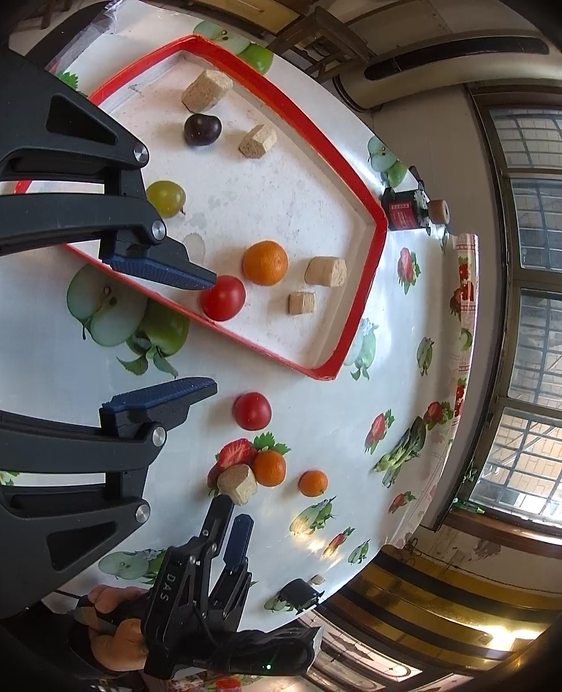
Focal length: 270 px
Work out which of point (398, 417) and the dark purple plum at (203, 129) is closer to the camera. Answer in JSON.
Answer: {"answer": "dark purple plum at (203, 129)"}
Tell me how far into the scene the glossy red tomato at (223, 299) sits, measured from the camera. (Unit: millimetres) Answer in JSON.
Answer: {"answer_mm": 174}
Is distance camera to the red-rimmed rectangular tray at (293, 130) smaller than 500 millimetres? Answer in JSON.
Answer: {"answer": true}
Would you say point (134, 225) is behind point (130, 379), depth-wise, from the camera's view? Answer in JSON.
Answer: {"answer": false}
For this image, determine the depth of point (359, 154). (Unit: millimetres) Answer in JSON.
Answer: {"answer_mm": 277}
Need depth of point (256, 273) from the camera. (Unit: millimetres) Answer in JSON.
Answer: {"answer_mm": 192}
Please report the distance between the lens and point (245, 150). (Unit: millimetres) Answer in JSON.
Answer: {"answer_mm": 183}
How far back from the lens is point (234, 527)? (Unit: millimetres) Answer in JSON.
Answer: {"answer_mm": 197}
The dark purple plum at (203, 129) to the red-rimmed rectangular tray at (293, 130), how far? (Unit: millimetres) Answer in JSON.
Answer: {"answer_mm": 103}
